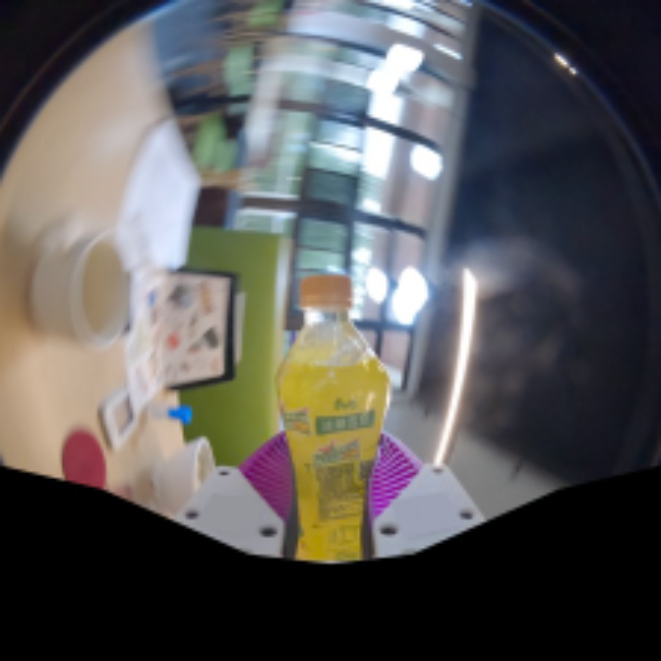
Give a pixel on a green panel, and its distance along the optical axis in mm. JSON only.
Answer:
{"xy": [249, 311], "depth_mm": 1073}

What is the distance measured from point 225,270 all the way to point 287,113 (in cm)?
244.4

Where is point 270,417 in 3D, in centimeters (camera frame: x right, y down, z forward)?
(-29.7, 42.2, 115.8)

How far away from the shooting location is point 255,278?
3.478 ft

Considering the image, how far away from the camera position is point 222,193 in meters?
2.07

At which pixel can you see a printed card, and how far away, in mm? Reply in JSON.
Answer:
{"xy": [190, 326], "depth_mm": 455}

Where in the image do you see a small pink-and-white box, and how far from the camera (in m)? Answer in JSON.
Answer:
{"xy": [125, 417], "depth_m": 0.236}

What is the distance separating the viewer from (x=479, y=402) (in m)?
2.12

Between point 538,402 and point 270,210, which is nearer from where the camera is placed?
point 538,402

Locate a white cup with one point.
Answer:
(81, 284)

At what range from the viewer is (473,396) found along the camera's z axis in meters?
2.21

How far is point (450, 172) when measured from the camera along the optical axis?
2529 millimetres

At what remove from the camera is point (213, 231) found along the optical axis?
0.97 m

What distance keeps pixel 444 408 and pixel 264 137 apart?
3.74 meters

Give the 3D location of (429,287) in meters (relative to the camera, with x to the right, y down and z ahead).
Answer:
(0.737, -0.314, 1.846)

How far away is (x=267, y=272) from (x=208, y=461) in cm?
83.2

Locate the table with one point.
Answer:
(90, 370)

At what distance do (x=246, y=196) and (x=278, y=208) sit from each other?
1.256 feet

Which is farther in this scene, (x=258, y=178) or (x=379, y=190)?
(x=379, y=190)

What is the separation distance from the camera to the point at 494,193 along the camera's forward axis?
197.8 centimetres

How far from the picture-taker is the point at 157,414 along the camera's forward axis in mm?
328

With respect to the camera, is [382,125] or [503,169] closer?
[503,169]
